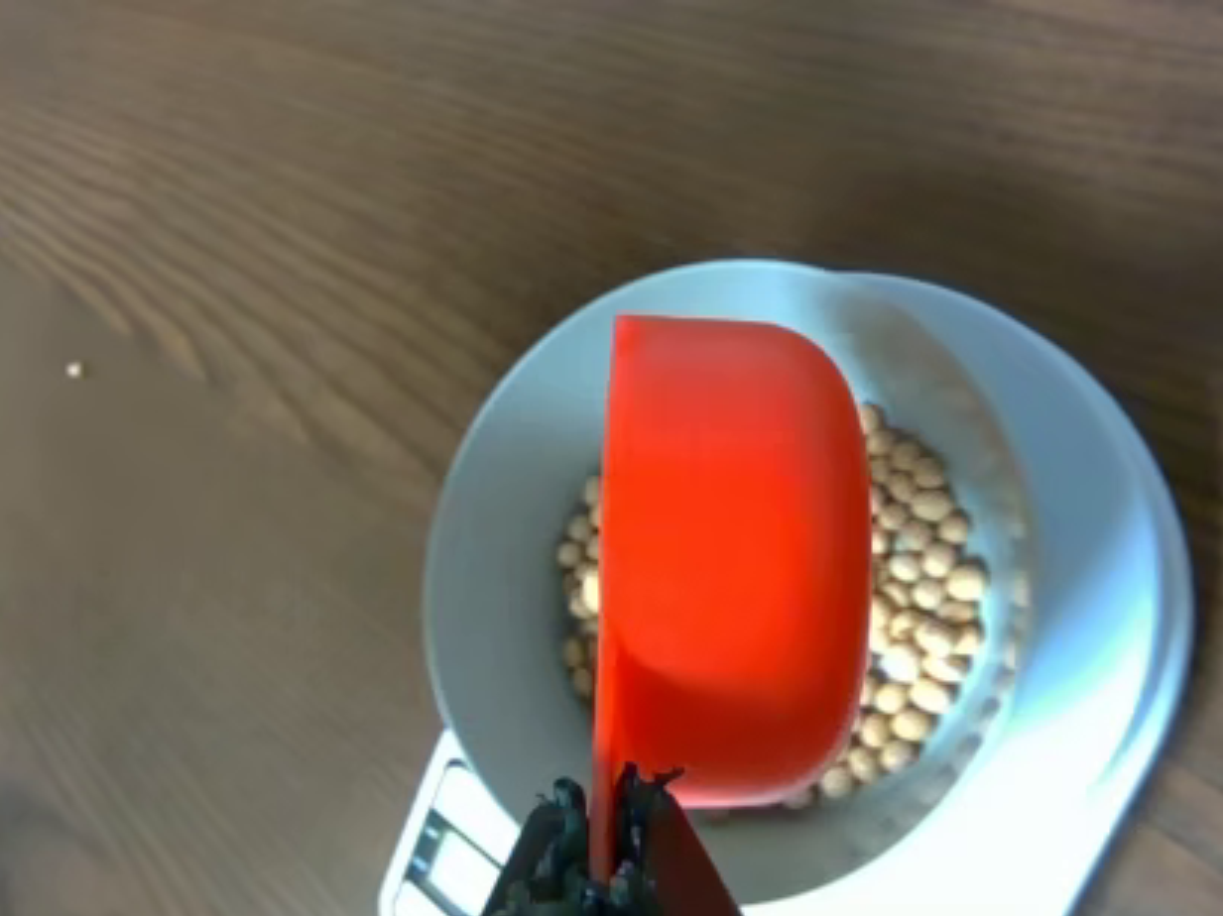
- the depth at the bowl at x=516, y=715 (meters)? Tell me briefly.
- The bowl at x=516, y=715 has a depth from the camera of 0.210 meters.
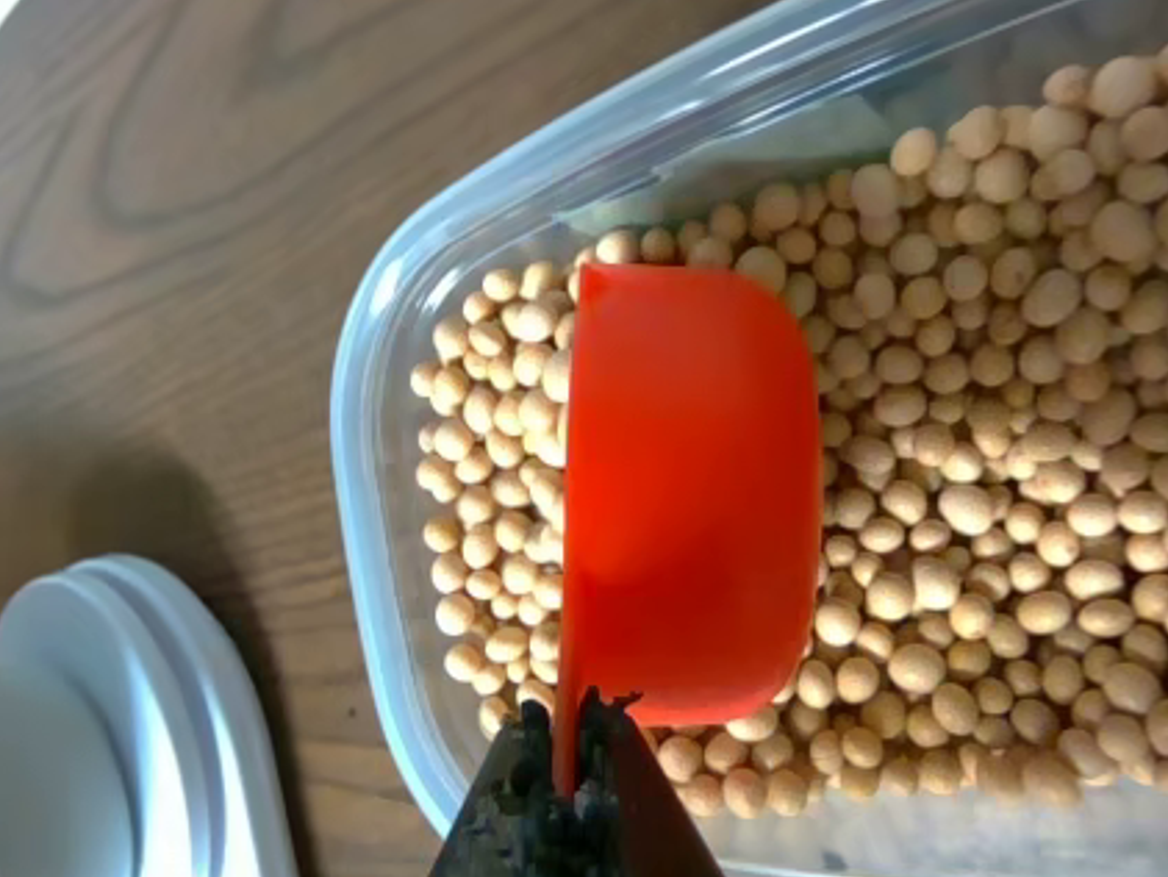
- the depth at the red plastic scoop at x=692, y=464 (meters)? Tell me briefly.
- The red plastic scoop at x=692, y=464 has a depth from the camera of 0.109 meters.
